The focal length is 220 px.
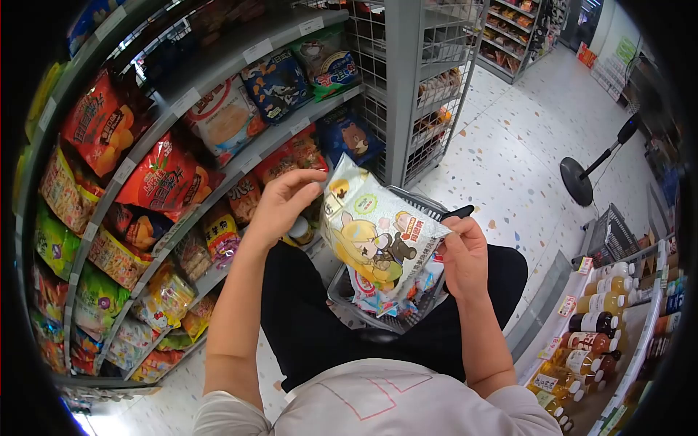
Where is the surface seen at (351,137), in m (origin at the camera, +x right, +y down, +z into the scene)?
(-0.006, -0.233, 0.616)

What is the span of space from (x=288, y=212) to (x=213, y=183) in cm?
28.2

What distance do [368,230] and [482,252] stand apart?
16.7cm

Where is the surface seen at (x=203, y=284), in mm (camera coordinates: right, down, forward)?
(-488, 216, 587)

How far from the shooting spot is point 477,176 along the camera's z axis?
42.04 inches

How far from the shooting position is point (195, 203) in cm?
39.4

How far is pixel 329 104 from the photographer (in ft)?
1.679

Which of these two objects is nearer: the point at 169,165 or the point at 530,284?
the point at 169,165

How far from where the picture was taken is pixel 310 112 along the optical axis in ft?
1.637

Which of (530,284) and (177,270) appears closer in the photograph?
(177,270)

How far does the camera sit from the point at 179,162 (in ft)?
0.999

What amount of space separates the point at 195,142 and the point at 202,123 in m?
0.117

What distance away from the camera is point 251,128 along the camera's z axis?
1.464ft

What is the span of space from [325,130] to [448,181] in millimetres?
728

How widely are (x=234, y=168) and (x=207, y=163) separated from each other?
7.6 cm

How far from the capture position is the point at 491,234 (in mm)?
951

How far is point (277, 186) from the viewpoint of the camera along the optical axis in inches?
11.74

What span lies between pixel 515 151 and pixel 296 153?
1.363m

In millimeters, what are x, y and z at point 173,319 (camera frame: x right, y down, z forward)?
(-597, 337, 502)

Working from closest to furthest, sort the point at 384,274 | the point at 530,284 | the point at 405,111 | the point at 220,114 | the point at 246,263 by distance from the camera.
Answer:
the point at 246,263, the point at 384,274, the point at 220,114, the point at 405,111, the point at 530,284

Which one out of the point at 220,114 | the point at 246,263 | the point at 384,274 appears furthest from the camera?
the point at 220,114

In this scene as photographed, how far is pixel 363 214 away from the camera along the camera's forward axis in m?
0.314

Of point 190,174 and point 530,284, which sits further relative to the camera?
point 530,284
